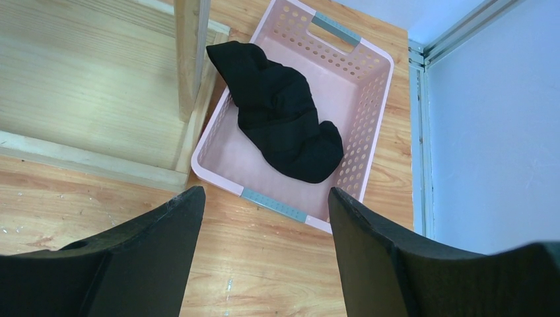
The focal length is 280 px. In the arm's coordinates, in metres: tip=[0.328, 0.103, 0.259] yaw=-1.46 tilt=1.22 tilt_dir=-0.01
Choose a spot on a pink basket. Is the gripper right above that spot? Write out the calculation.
Pink basket: at (349, 76)
Spot straight below the gripper: (216, 229)
Error right in the picture ≈ 0.207 m
Error up in the picture ≈ 0.266 m
Picture right, in the arm's axes = (cos(yaw), sin(yaw)) = (cos(-1.46), sin(-1.46)) = (0.111, -0.994)
Picture up, in the arm's axes = (-sin(yaw), cos(yaw)) = (0.994, 0.111)
Move = error right · picture right + error up · picture up = 0.207 · (0.111, -0.994) + 0.266 · (0.994, 0.111) = (0.287, -0.176) m
New position = tip + move = (0.328, 0.103) + (0.287, -0.176) = (0.615, -0.073) m
Distance to move = √(0.287² + (-0.176)²) = 0.337 m
Lined up (within 0.02 m)? 0.337 ≥ 0.02, so no
